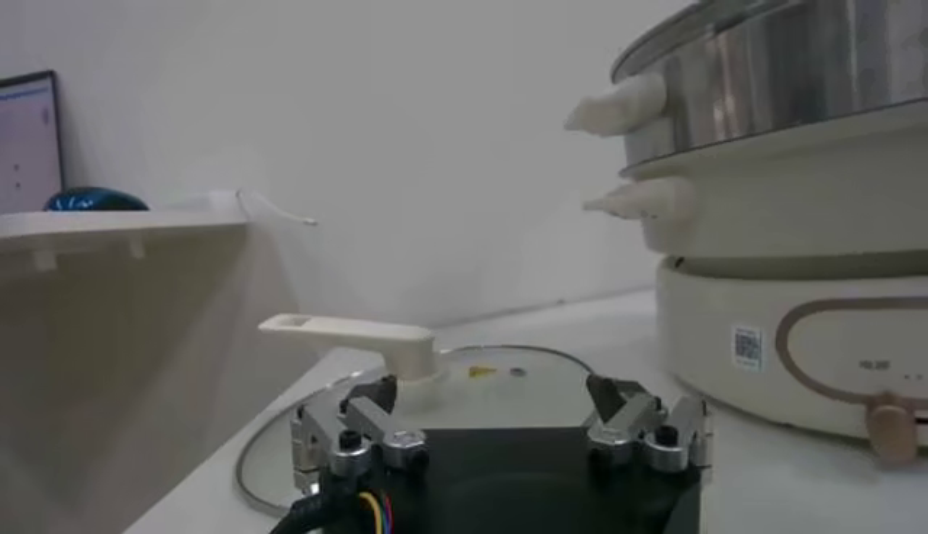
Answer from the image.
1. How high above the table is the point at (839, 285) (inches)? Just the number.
3.4
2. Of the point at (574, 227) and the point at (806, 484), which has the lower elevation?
point at (806, 484)
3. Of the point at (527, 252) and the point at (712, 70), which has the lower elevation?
point at (527, 252)
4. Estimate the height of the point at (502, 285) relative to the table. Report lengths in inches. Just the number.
1.7
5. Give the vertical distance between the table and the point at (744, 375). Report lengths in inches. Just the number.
1.3
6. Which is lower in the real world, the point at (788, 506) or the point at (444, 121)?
point at (788, 506)
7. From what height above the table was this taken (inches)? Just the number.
6.0
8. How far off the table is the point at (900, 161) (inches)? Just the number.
5.5
